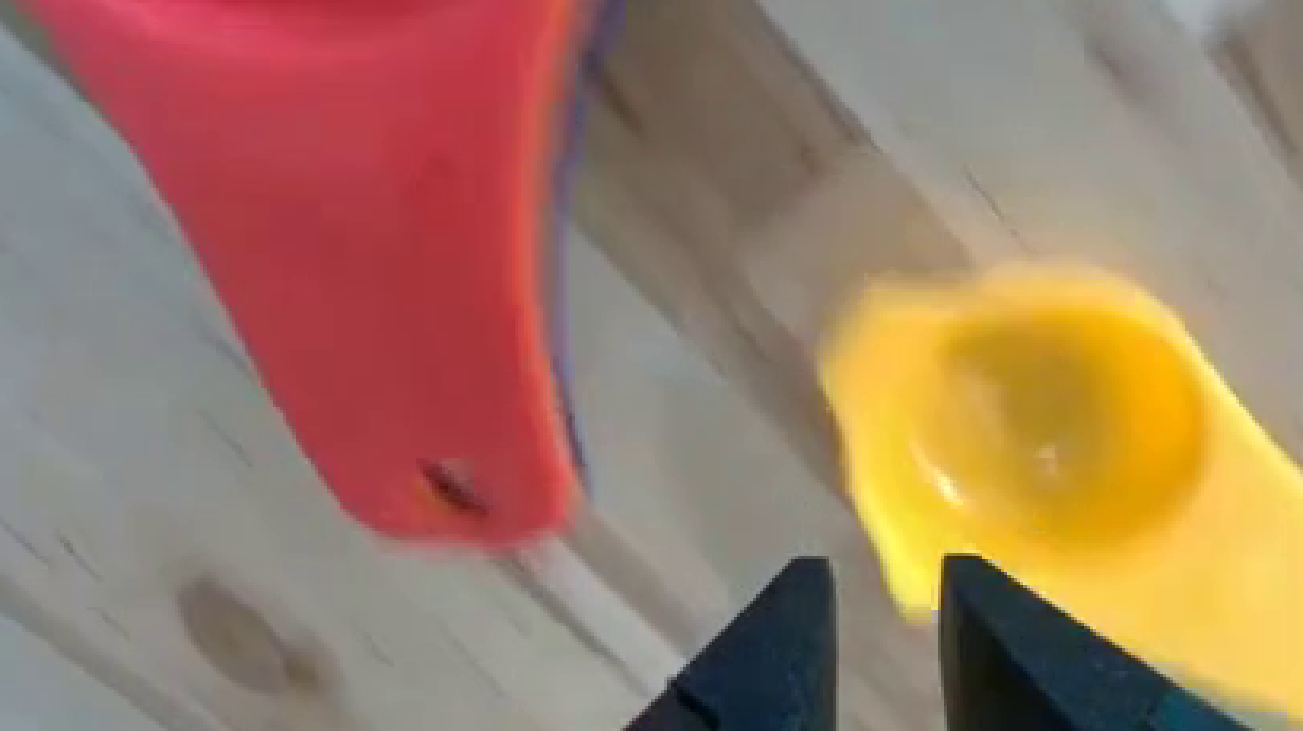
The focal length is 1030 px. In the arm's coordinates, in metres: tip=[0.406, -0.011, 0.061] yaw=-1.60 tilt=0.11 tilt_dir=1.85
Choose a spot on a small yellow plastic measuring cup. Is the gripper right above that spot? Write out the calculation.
Small yellow plastic measuring cup: pixel (1056, 449)
Spot straight below the gripper: (905, 421)
Offset right in the picture ≈ 0.024 m
Offset up in the picture ≈ -0.007 m
Picture right, in the arm's axes = (cos(yaw), sin(yaw)) = (cos(-1.60), sin(-1.60)) = (-0.029, -1.000)
Picture up, in the arm's axes = (-sin(yaw), cos(yaw)) = (1.000, -0.029)
Move = offset right · picture right + offset up · picture up = 0.024 · (-0.029, -1.000) + (-0.007) · (1.000, -0.029) = (-0.008, -0.024) m
Target = tip + move = (0.406, -0.011) + (-0.008, -0.024) = (0.398, -0.035) m
Distance to move = √((-0.008)² + (-0.024)²) = 0.025 m
Lined up (within 0.02 m)? 0.025 ≥ 0.02, so no
